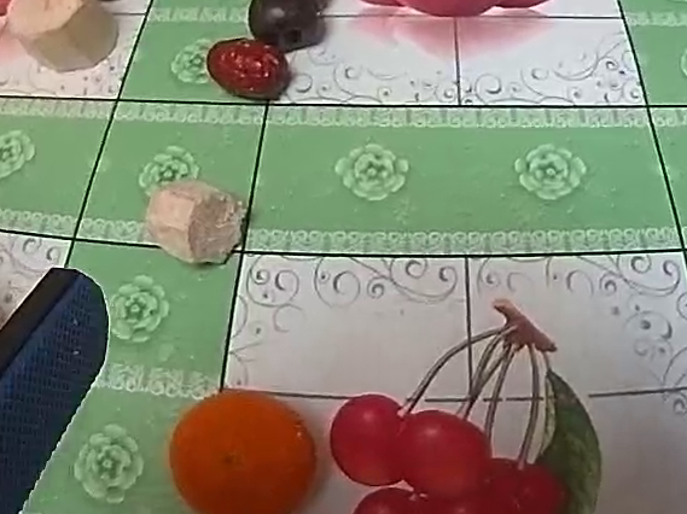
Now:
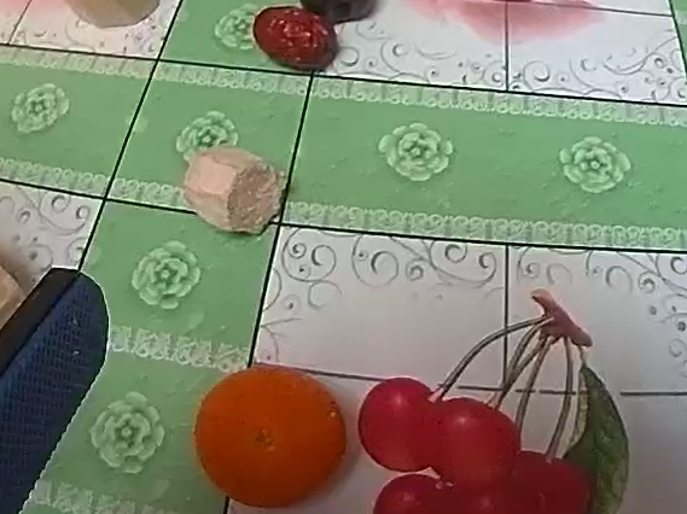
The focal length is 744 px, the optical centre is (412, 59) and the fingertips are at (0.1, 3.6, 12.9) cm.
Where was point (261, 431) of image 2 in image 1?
[231, 452]
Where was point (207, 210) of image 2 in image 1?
[170, 243]
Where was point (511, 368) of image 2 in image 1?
[477, 378]
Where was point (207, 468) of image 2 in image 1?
[183, 492]
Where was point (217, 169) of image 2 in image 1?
[177, 202]
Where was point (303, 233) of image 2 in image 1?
[266, 259]
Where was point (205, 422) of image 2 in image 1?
[179, 448]
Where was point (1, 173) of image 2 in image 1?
out of view
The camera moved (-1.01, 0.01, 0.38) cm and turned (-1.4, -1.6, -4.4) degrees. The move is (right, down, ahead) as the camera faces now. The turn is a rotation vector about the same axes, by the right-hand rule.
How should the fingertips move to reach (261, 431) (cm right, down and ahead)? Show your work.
Same point in image 1: (231, 452)
Lens distortion: too large to triangulate
Estimated depth ≈ 14.5 cm
Right of the camera ≈ -3.3 cm
Down from the camera ≈ 8.1 cm
Offset = (right, down, depth) - fingertips = (-3.3, 8.1, 14.5) - (0.1, 3.6, 12.9) = (-3.4, 4.5, 1.6) cm
Would the fingertips close on that exact spot? no
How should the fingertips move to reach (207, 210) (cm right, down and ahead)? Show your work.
Same point in image 1: (170, 243)
Lens distortion: too large to triangulate
Estimated depth ≈ 20.0 cm
Right of the camera ≈ -5.8 cm
Down from the camera ≈ 4.2 cm
Offset = (right, down, depth) - fingertips = (-5.8, 4.2, 20.0) - (0.1, 3.6, 12.9) = (-5.9, 0.6, 7.1) cm
Would the fingertips close on that exact spot? no
